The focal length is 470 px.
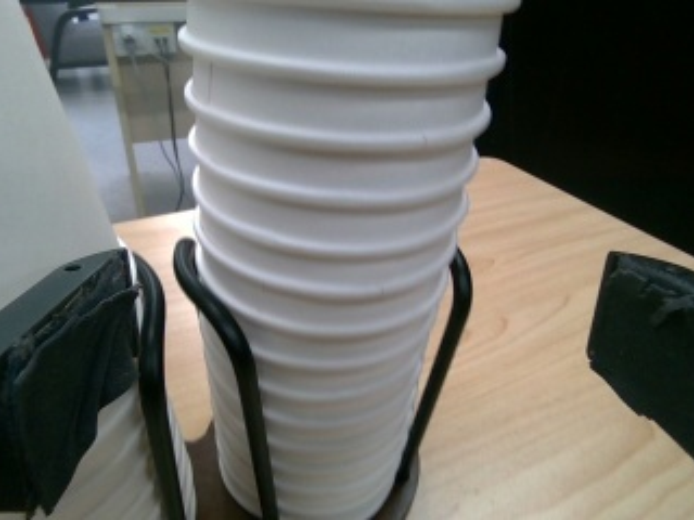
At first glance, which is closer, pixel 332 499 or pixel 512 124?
pixel 332 499

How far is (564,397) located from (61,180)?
0.287m

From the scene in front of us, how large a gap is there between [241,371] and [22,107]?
88mm

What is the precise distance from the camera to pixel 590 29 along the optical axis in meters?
1.122

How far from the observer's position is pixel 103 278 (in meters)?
0.080

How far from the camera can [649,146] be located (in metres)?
1.031

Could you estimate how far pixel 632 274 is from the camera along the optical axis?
0.083m

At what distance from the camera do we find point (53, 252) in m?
0.094

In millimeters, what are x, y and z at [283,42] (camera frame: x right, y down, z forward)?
(-13, -45, 96)

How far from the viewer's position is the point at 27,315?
65 millimetres

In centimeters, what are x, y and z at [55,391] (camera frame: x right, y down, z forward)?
(-4.2, 1.9, 6.5)

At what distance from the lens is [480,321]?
0.340 metres

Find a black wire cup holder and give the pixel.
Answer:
(243, 371)

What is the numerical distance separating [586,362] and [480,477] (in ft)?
0.401

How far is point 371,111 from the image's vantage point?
103 mm

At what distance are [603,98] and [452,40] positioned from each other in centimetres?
120.7

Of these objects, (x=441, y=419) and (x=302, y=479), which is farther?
(x=441, y=419)

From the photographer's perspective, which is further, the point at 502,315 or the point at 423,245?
the point at 502,315
